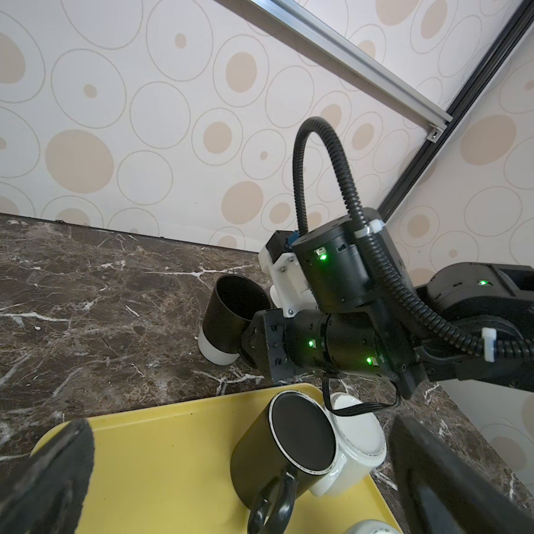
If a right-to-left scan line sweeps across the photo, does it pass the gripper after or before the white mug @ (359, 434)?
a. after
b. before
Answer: a. after
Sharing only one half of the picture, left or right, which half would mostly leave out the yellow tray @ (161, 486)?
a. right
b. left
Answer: a. right
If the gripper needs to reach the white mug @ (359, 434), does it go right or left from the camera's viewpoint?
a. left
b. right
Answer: b. right
